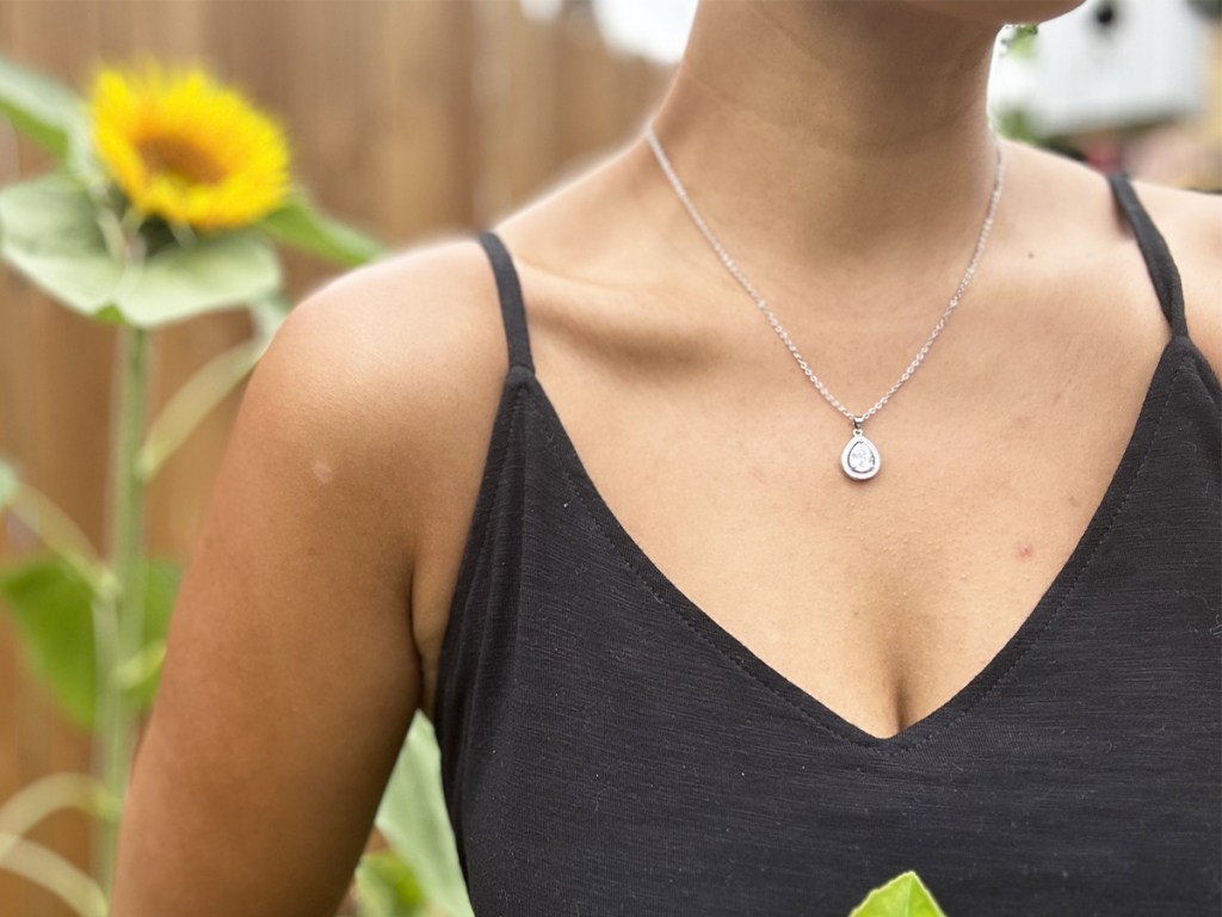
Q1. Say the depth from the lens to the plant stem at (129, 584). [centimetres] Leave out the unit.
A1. 114.1

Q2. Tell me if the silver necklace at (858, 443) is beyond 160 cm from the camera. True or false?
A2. False

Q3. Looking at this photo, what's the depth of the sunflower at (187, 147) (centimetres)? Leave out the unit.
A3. 107.5

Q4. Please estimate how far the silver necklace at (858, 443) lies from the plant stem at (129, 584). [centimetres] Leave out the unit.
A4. 46.2

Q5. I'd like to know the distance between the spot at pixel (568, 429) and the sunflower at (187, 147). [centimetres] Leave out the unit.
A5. 33.9

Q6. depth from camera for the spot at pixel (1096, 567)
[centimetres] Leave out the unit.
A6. 79.3

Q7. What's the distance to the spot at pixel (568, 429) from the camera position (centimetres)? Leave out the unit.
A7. 83.3

